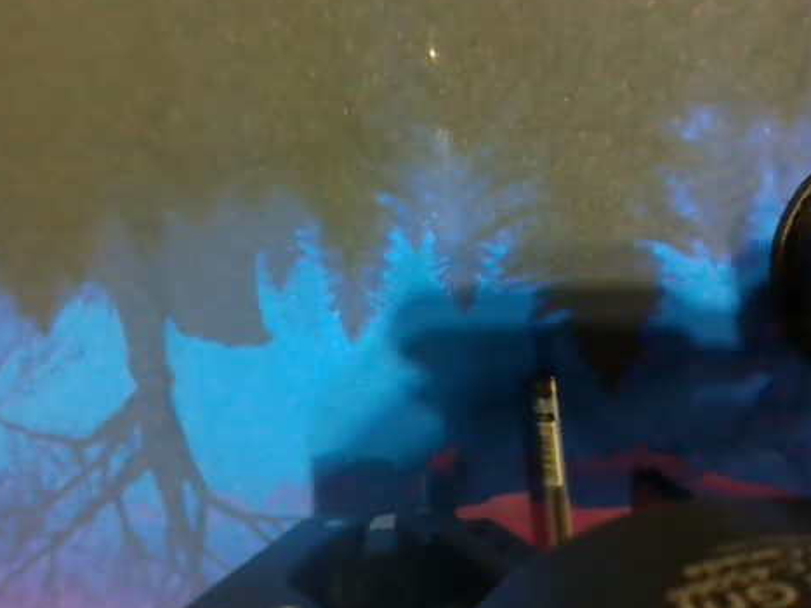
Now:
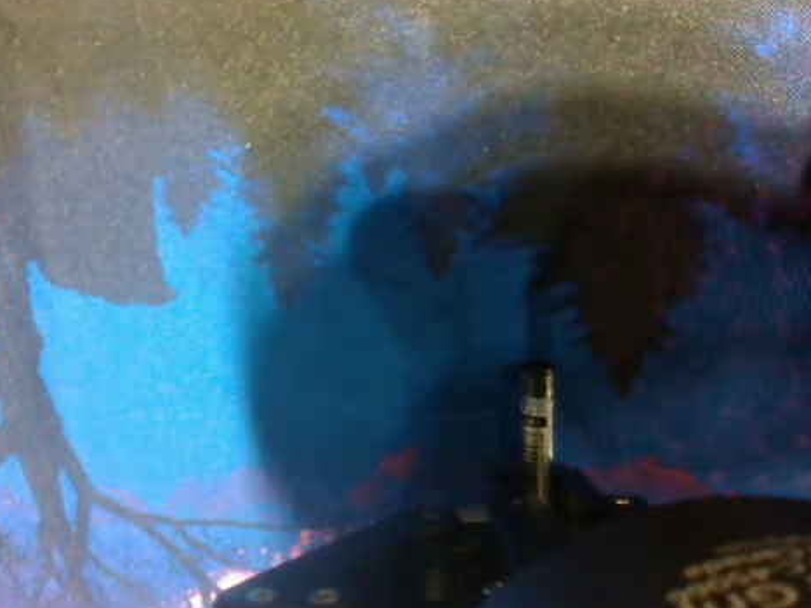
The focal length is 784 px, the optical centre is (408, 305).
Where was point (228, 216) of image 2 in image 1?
[309, 276]
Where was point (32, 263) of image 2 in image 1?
[168, 319]
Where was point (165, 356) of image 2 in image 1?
[265, 385]
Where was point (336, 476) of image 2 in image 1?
[396, 475]
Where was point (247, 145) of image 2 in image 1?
[322, 224]
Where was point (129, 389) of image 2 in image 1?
[237, 413]
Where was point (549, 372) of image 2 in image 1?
[552, 378]
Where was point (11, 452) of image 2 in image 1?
[146, 468]
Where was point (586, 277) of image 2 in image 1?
[576, 305]
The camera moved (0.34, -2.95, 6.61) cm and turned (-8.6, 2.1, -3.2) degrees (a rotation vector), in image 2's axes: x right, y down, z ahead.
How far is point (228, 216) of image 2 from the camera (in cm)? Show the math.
Match in image 1: (309, 276)
Lens distortion: small
Without the rotation = (309, 276) rotated by (8.6, -2.1, 3.2) degrees = (283, 150)
Shift in y = 150 - 216 = -66 px
Pixels from centre = 150 - 305 = -155 px
Depth = (focal length · move down - pixels from centre · move ahead) / shift = (784 · (-2.95) - (-155) · 6.61) / (-66) = (-2312.8 - (-1024.55)) / (-66) = -1288.25 / (-66) = 19.5 cm
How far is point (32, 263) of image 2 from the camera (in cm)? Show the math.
Match in image 1: (168, 319)
Lens distortion: small
Without the rotation = (168, 319) rotated by (8.6, -2.1, 3.2) degrees = (136, 186)
Shift in x = 136 - 32 = 104 px
Pixels from centre = 136 - 408 = -272 px
Depth = (focal length · move right - pixels from centre · move ahead) / shift = (784 · 0.34 - (-272) · 6.61) / 104 = (266.56 - (-1797.92)) / 104 = 2064.48 / 104 = 19.9 cm
